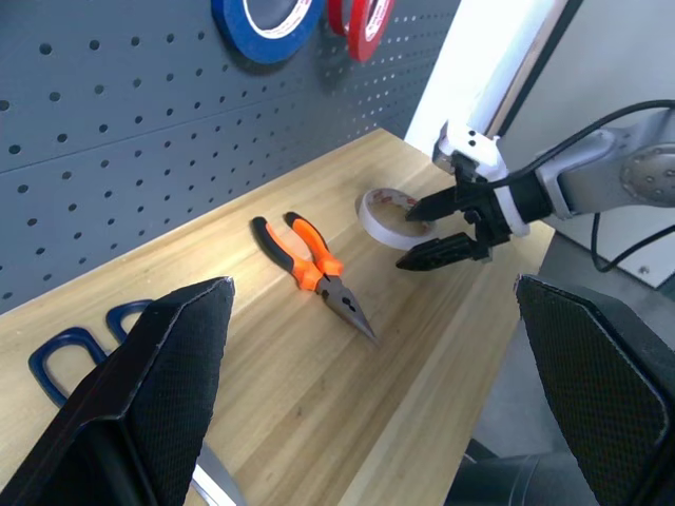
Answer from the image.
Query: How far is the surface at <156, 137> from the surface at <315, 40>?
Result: Roughly 17.5 cm.
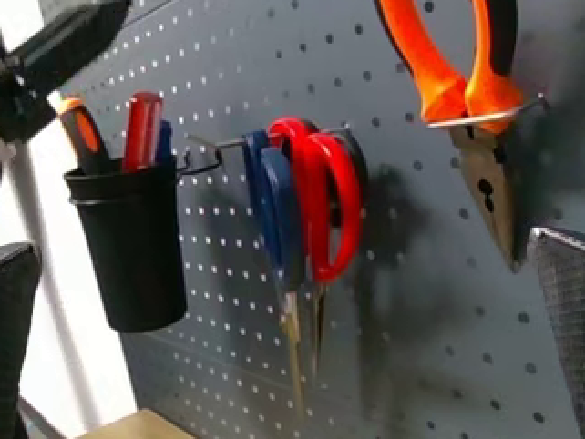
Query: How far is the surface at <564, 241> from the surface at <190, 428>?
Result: Roughly 66.0 cm.
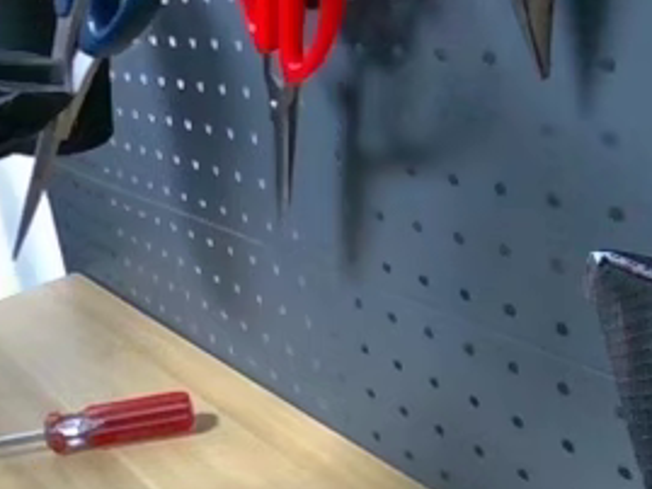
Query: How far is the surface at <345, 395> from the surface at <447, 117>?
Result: Roughly 19.1 cm.
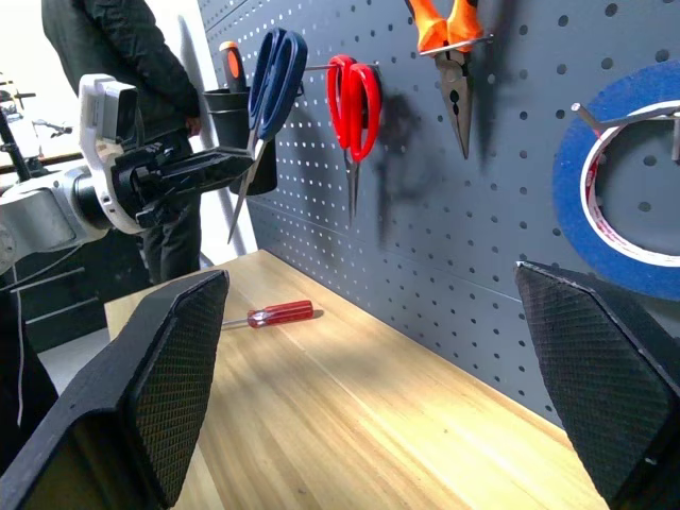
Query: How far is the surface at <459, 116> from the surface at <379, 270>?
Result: Roughly 23.0 cm.
